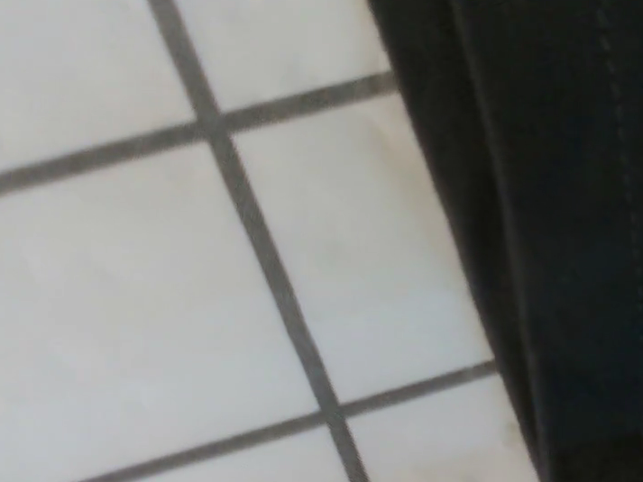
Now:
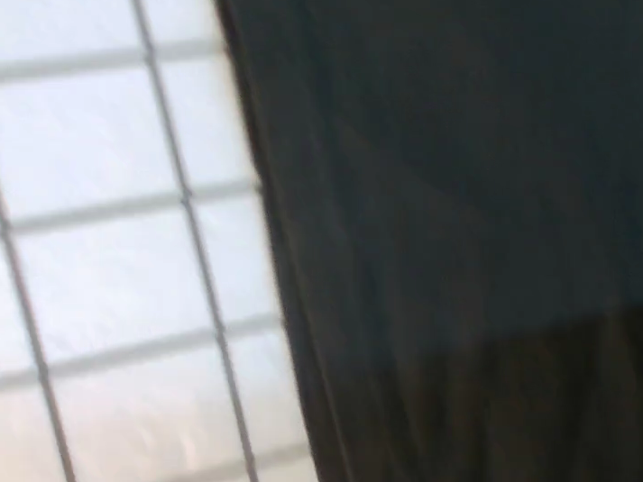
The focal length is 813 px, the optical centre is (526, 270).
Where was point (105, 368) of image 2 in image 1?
out of view
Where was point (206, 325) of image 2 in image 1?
out of view
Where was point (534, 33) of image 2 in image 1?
out of view
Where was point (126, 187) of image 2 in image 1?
out of view
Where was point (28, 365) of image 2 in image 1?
out of view
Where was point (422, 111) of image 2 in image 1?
out of view
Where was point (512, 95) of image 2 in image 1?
out of view
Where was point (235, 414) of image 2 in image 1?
out of view
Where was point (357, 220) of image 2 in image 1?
out of view
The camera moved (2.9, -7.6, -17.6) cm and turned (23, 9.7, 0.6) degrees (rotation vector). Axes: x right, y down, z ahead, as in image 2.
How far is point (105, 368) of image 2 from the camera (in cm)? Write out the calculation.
In image 1: out of view, so can't triangulate
Depth by eye ~ 22.5 cm
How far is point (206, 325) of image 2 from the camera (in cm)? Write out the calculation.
In image 1: out of view, so can't triangulate
Depth by eye ~ 23.3 cm
